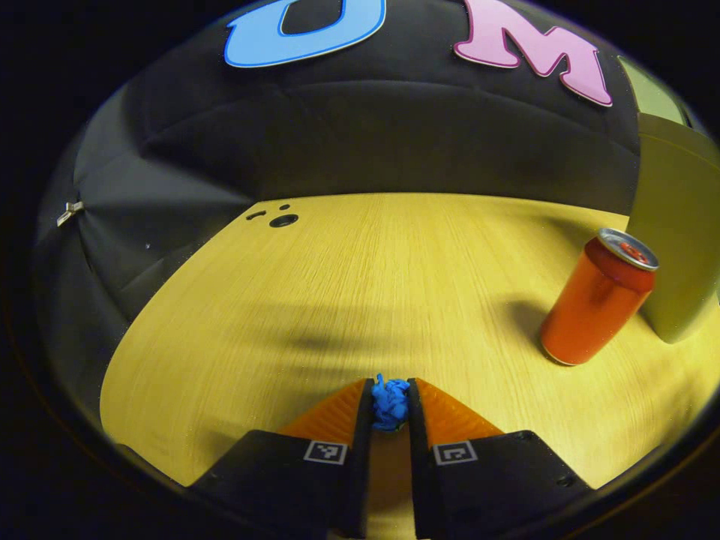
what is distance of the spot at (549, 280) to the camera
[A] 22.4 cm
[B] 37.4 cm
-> A
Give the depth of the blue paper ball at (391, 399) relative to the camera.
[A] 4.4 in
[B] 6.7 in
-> A
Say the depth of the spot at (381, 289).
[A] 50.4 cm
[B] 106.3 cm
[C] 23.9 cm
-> C
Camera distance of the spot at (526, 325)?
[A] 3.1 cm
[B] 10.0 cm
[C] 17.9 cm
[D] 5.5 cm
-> C
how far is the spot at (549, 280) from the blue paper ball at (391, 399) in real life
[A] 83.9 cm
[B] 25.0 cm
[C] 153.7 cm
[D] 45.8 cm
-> B
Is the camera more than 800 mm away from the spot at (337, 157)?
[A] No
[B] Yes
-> A
